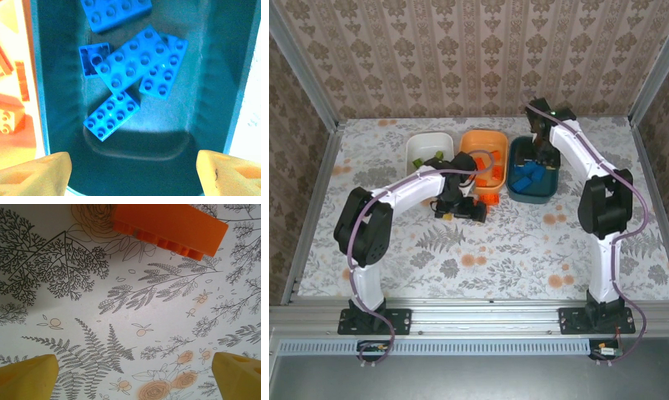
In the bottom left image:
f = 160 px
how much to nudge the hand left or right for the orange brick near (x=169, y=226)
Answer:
right 0.018 meters
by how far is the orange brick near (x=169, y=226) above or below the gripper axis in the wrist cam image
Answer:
up 0.071 meters
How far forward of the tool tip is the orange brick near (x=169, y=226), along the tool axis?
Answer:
approximately 0.024 meters
